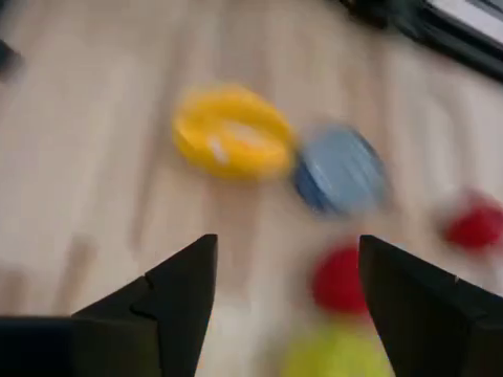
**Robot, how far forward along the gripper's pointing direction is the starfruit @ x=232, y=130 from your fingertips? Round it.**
17 centimetres forward.

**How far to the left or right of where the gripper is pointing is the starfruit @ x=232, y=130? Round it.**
Something like 3 centimetres to the left.

